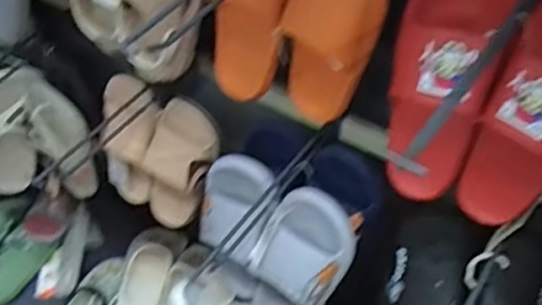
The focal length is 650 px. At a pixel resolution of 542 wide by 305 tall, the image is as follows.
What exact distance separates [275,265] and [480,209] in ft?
0.995

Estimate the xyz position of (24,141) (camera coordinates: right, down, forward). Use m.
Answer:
(-0.467, -0.020, 1.227)

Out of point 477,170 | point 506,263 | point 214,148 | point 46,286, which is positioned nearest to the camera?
point 477,170

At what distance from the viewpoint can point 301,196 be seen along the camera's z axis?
2.900 feet

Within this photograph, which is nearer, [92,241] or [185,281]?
[185,281]

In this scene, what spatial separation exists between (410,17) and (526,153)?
19.1 cm

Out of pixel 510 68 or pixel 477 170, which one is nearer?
pixel 510 68

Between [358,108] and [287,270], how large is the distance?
0.257 meters

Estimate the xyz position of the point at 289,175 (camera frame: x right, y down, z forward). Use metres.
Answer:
(0.027, 0.034, 0.944)

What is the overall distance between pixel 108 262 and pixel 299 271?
0.897 metres

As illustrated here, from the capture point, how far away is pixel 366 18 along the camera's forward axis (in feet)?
2.376

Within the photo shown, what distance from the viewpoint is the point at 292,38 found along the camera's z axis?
81.8 centimetres

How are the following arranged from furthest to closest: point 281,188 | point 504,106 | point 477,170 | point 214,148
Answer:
point 214,148, point 281,188, point 477,170, point 504,106

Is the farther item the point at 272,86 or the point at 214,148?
the point at 214,148

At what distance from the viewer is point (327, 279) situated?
0.894m

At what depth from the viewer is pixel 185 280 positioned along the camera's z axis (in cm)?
144.1

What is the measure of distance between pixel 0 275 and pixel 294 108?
1156 millimetres

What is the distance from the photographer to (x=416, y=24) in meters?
0.695

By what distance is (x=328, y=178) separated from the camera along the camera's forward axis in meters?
0.970

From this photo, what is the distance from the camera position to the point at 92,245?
171.2 cm

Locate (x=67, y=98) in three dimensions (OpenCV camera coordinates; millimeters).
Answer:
(-380, -100, 1213)

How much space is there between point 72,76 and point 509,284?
83.0 centimetres

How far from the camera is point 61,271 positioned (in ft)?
5.430
